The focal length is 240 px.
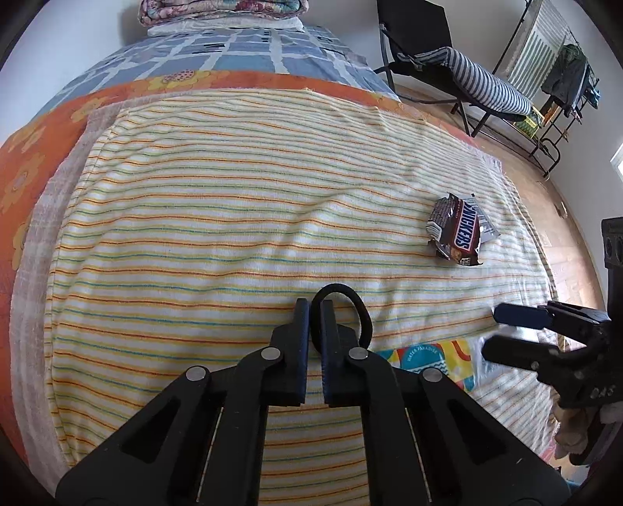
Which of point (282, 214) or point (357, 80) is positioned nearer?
point (282, 214)

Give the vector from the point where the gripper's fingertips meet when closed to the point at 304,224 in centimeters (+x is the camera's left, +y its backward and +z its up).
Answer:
(0.5, -1.8, 4.8)

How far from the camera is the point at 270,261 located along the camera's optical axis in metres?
0.13

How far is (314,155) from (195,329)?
0.502ft

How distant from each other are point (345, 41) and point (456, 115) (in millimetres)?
982

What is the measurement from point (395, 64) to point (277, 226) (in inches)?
38.92

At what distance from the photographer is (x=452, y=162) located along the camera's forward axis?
10.21 inches

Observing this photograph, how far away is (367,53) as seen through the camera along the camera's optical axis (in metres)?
1.16

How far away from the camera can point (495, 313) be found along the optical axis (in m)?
0.15

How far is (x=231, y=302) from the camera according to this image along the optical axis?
0.376 feet

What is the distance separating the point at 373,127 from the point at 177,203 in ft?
0.71

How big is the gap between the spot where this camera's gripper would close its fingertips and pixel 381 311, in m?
0.04

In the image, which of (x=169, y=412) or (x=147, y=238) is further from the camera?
(x=147, y=238)

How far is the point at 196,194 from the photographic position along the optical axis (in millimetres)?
141

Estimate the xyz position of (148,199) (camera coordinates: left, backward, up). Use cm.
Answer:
(10.9, -13.0, 3.1)

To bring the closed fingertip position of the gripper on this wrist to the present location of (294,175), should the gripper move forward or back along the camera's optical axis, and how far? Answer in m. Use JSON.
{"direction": "forward", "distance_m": 0.038}

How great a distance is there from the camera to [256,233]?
0.452 ft

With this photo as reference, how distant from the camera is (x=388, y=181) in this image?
0.636 feet

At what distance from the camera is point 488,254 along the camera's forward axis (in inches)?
7.43

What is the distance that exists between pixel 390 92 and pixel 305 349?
20.63 inches

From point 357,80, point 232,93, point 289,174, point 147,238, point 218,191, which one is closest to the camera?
point 147,238

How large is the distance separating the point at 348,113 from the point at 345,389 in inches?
10.52

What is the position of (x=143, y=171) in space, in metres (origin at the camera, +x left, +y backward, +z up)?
(0.126, -0.139, 0.055)

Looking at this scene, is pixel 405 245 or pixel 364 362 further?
pixel 405 245

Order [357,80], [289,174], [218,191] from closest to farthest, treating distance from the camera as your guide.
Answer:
[218,191] < [289,174] < [357,80]

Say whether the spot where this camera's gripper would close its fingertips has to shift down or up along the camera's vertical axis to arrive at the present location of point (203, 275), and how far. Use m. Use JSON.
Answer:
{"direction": "up", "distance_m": 0.019}

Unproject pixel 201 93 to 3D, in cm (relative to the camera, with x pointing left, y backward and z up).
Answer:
(12.0, -19.9, 16.3)
